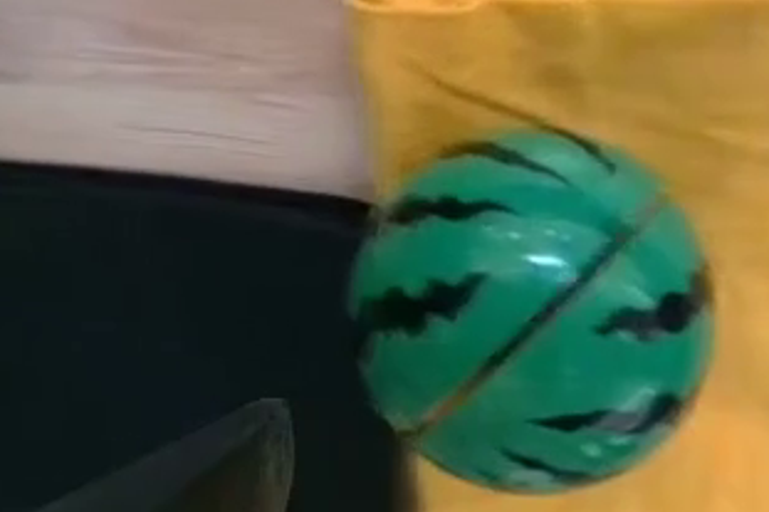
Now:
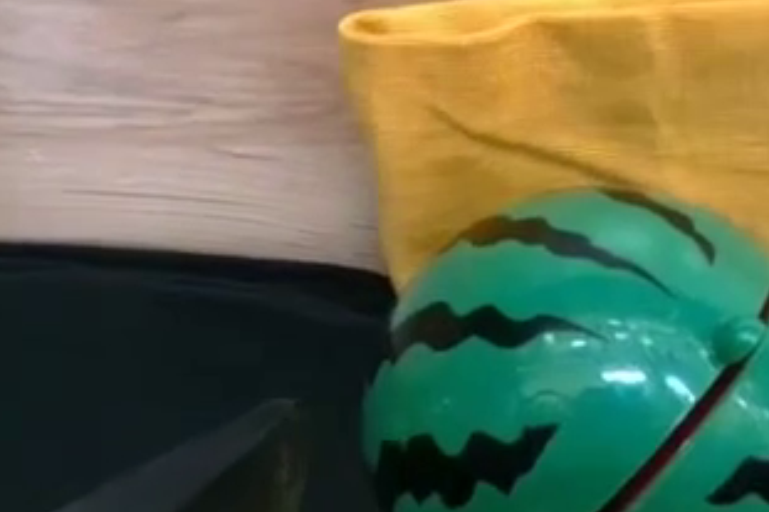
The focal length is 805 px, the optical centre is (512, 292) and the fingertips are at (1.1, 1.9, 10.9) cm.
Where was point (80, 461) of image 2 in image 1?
[116, 349]
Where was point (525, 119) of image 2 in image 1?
[484, 76]
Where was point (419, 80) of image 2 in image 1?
[403, 41]
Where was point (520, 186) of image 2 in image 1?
[479, 128]
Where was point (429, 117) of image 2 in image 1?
[411, 71]
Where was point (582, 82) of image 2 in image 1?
[527, 50]
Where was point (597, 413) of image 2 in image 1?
[519, 268]
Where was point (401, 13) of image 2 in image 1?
out of view
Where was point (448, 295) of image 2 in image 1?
[418, 189]
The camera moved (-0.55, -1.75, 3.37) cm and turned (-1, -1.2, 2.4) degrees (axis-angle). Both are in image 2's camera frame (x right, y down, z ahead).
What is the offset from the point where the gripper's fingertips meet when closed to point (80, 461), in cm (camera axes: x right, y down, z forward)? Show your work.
Match in image 1: (116, 349)
Lens distortion: small
Corrected for the turn = (116, 349) rotated by (1, 1.2, -2.4) degrees = (140, 350)
Parallax in y = 350 − 461 = -111 px
Pixels from centre = 350 − 292 = 58 px
Depth = (focal length × move down − pixels from centre × move ahead) / parallax = (805 × (-1.75) − 58 × 3.37) / (-111) = (-1408.75 − 195.46) / (-111) = -1604.21 / (-111) = 14.5 cm
Right of the camera = (x − centre x) × depth / focal length = (80 − 512) × 14.5 / 805 = -7.8 cm
Down from the camera = (y − centre y) × depth / focal length = (461 − 292) × 14.5 / 805 = 3.0 cm
From the fingertips = (right, down, depth) − fingertips = (-7.8, 3.0, 14.5) − (1.1, 1.9, 10.9) = (-8.9, 1.1, 3.6) cm
Is that point where the fingertips would close? no
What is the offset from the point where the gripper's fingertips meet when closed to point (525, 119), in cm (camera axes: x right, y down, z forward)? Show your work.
Match in image 1: (484, 76)
Lens distortion: small
Corrected for the turn = (484, 76) rotated by (1, 1.2, -2.4) degrees = (491, 62)
Parallax in y = 62 − 119 = -57 px
Pixels from centre = 62 − 292 = -230 px
Depth = (focal length × move down − pixels from centre × move ahead) / parallax = (805 × (-1.75) − (-230) × 3.37) / (-57) = (-1408.75 − (-775.1)) / (-57) = -633.65 / (-57) = 11.1 cm
Right of the camera = (x − centre x) × depth / focal length = (525 − 512) × 11.1 / 805 = 0.2 cm
Down from the camera = (y − centre y) × depth / focal length = (119 − 292) × 11.1 / 805 = -2.4 cm
From the fingertips = (right, down, depth) − fingertips = (0.2, -2.4, 11.1) − (1.1, 1.9, 10.9) = (-0.9, -4.3, 0.2) cm
Is that point where the fingertips would close? no
